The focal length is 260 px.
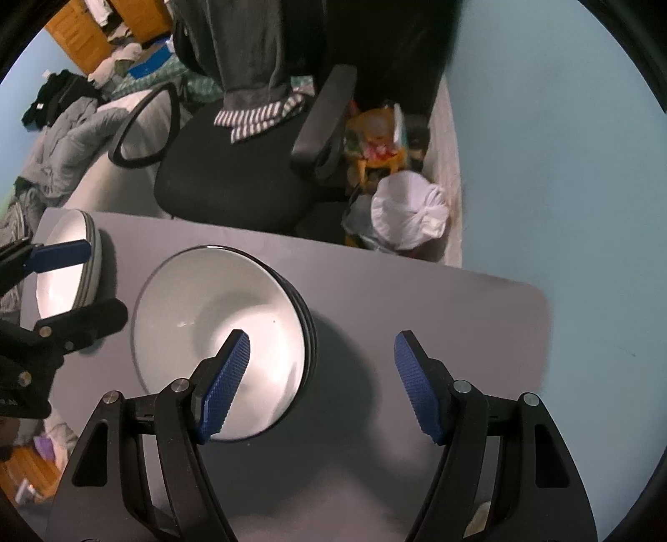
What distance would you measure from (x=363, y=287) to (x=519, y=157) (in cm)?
28.7

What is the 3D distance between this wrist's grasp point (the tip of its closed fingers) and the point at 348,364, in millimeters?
74

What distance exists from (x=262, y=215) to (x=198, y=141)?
304 millimetres

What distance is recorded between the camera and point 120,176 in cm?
70.2

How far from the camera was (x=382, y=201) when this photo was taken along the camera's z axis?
58.6cm

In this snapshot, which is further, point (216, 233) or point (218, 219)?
point (218, 219)

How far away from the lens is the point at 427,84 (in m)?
0.638

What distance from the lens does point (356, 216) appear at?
0.655 metres

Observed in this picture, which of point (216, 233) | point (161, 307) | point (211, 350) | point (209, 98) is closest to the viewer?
point (161, 307)

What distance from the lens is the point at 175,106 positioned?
0.529 meters

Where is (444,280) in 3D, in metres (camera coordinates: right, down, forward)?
(0.100, 0.009, 0.196)

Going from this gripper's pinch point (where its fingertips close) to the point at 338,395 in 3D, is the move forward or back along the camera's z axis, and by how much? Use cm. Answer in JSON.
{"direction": "forward", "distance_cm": 5.7}

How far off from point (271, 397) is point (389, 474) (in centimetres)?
13.7

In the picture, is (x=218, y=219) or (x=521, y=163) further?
(x=218, y=219)

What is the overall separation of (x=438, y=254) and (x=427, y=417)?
56.8cm

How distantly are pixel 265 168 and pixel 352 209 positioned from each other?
10.34 inches

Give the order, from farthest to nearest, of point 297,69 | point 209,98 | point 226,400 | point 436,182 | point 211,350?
1. point 209,98
2. point 436,182
3. point 297,69
4. point 211,350
5. point 226,400

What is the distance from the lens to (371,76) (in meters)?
0.665

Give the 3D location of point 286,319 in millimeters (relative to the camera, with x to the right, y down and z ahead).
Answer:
(-23, 31, 157)

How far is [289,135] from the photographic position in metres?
0.501

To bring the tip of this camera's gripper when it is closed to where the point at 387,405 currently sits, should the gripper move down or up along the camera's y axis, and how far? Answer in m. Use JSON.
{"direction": "down", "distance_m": 0.070}

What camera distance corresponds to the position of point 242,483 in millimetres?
173

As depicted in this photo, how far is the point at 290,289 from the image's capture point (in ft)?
0.404

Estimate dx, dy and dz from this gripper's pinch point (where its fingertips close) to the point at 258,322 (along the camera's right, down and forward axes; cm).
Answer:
(-4.4, -0.2, 3.4)

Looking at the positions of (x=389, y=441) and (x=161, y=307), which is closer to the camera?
(x=161, y=307)

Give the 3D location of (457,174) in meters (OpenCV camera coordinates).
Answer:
(0.313, -0.224, 0.511)

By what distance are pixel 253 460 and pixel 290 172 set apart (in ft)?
1.543
